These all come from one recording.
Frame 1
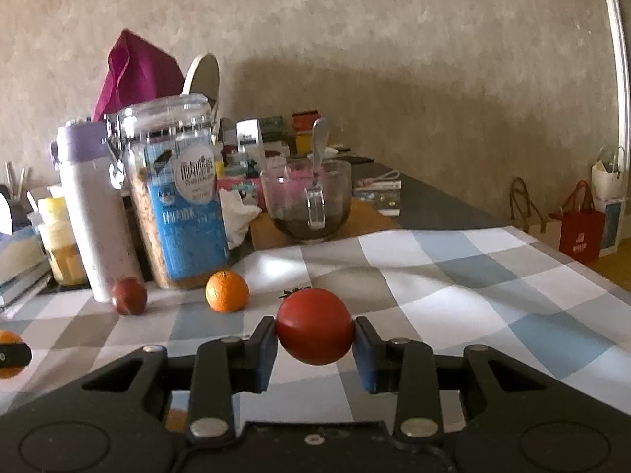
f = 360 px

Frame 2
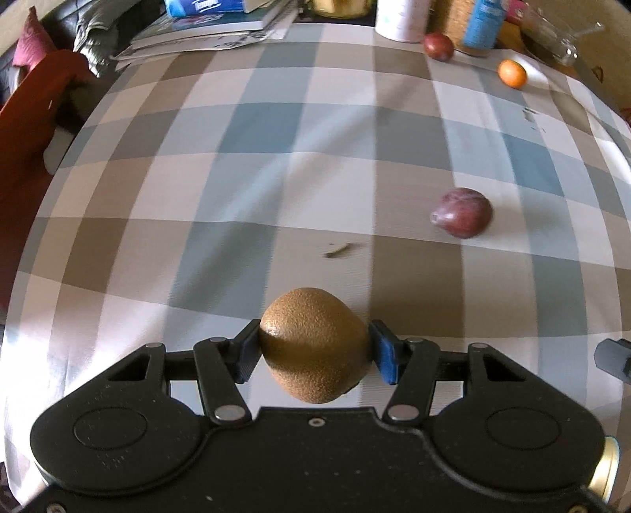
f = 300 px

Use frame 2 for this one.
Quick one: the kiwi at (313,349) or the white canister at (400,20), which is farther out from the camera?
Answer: white canister
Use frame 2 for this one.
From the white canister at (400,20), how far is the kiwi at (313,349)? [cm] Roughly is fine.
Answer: 37
